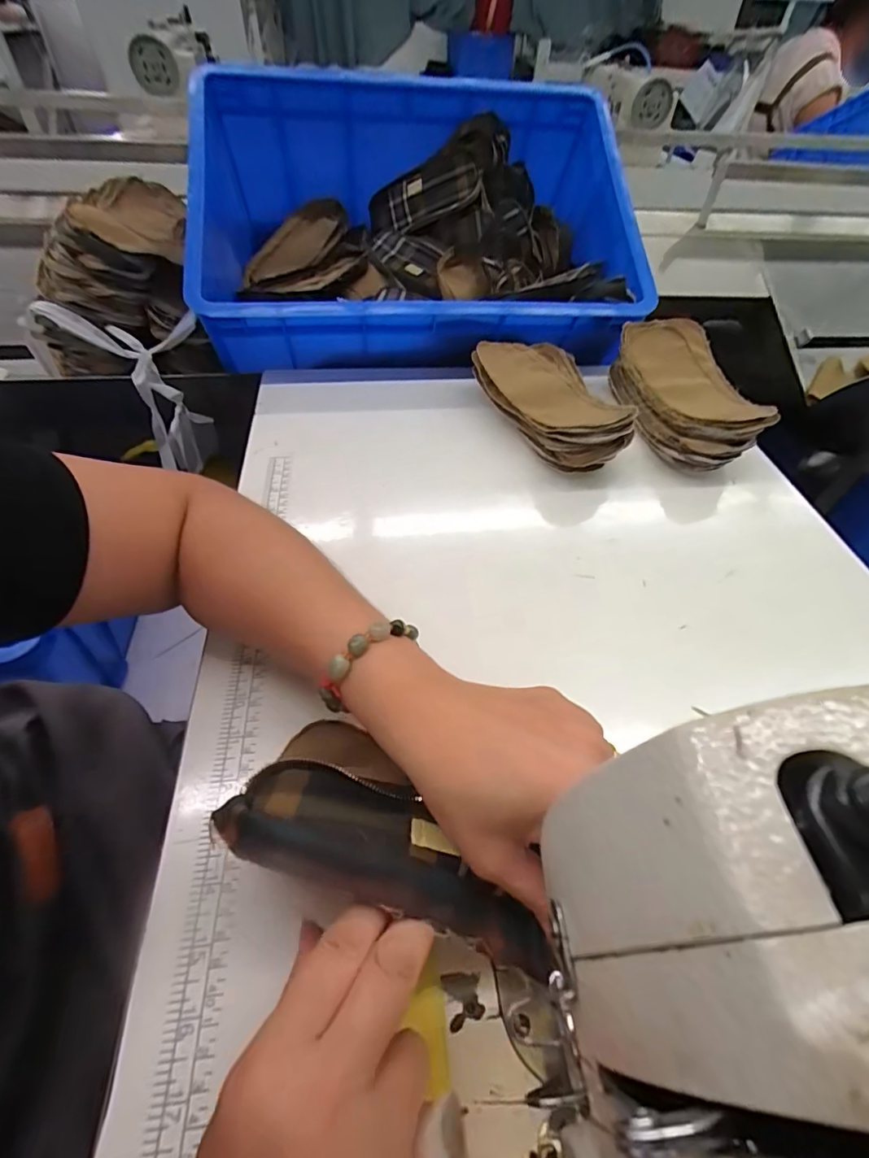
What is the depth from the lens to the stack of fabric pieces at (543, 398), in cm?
49.6
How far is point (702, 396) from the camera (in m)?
0.474
